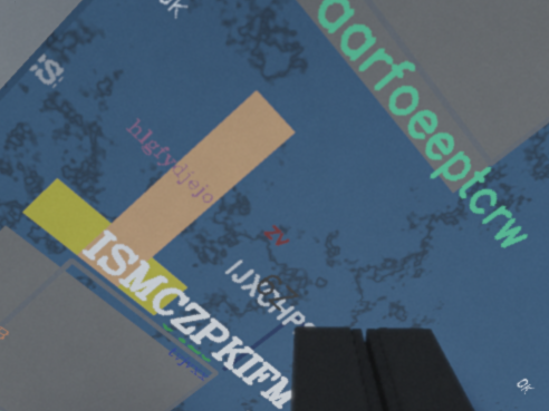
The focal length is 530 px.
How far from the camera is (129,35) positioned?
0.126 metres

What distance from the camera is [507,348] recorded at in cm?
17.2

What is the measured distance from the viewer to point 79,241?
148 millimetres

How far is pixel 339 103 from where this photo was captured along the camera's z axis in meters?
0.136

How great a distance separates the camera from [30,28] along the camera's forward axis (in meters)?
0.951

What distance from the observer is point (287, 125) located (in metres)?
0.137

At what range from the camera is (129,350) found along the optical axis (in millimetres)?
164
